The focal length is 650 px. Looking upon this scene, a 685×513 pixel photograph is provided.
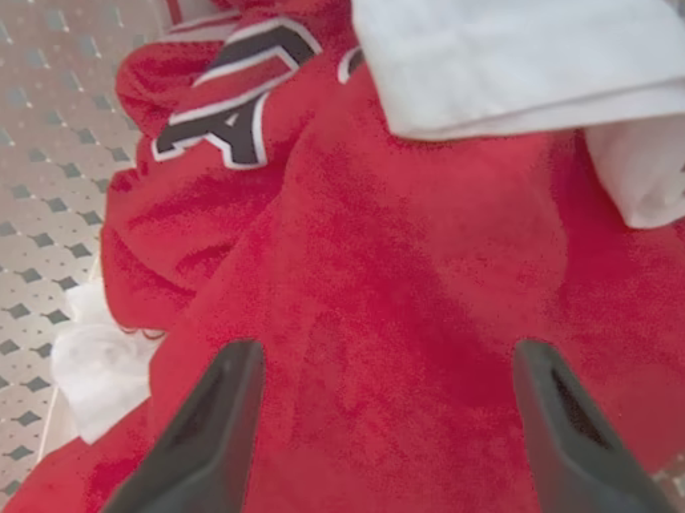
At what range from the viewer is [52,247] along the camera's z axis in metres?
0.242

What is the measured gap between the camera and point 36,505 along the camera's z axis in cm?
22.2

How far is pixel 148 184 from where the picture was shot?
0.217 m

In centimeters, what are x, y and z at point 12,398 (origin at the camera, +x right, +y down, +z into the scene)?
(-11.9, 5.2, 24.2)

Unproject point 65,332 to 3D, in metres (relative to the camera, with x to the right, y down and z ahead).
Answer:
(-0.104, 0.029, 0.254)

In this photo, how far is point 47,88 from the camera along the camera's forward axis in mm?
218

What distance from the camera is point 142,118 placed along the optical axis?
23.7cm

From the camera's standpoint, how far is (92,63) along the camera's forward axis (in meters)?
0.226

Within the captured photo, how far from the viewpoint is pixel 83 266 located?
0.255m

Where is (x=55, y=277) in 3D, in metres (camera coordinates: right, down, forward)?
(-0.104, 0.008, 0.247)

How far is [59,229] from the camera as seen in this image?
0.794 feet

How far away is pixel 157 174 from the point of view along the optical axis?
0.699 ft
